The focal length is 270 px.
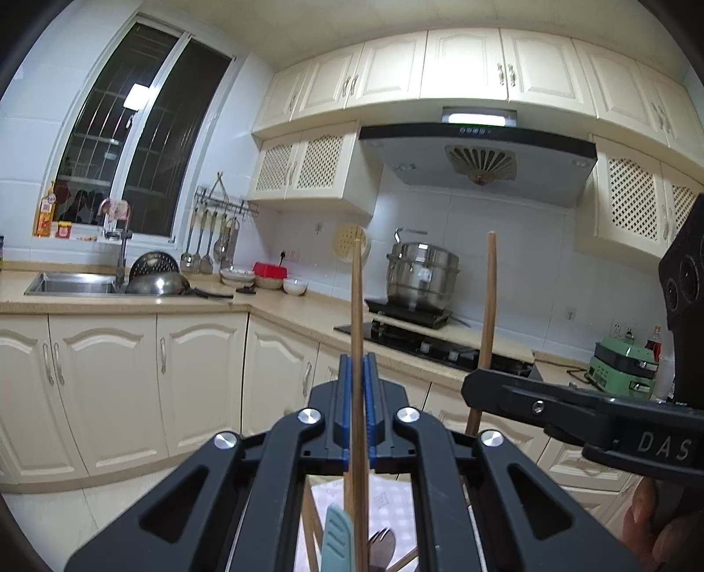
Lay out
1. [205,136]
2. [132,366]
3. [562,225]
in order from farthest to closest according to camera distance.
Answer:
[205,136], [562,225], [132,366]

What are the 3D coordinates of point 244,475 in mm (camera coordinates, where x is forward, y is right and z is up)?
(62, -32, -53)

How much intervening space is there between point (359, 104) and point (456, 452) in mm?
1335

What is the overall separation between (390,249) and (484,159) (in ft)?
2.276

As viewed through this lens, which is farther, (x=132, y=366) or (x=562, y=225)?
(x=562, y=225)

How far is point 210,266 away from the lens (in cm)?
146.4

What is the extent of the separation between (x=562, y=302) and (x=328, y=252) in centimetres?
132.2

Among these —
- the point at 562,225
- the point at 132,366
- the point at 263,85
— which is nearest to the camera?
the point at 132,366

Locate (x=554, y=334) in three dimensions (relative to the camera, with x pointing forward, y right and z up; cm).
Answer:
(98.9, 91.5, -18.1)

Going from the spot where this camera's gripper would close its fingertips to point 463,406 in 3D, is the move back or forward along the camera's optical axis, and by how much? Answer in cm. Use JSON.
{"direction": "forward", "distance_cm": 54.1}

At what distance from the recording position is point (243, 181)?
152.3 centimetres

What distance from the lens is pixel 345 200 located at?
1.235 m

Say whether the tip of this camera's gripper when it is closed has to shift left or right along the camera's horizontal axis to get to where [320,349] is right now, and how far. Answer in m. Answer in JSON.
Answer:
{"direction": "left", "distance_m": 0.120}

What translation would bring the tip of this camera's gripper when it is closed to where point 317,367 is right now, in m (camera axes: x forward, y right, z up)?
(0.801, -0.132, -0.224)

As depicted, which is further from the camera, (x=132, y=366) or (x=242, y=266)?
(x=242, y=266)

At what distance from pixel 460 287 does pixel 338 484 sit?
3.586ft

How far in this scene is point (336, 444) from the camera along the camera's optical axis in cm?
7.1

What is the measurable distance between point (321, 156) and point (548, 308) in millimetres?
1338

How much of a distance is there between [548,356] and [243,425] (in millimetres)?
1520

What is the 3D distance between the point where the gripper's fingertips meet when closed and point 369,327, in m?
0.973

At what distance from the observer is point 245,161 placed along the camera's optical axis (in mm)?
1493

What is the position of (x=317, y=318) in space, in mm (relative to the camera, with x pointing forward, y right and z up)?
(1104, -155, -99)

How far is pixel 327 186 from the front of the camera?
49.10 inches

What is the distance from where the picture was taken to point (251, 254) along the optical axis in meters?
1.732

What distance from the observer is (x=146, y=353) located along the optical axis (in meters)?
0.733

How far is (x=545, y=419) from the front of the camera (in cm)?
8.5

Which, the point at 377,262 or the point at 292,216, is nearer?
the point at 377,262
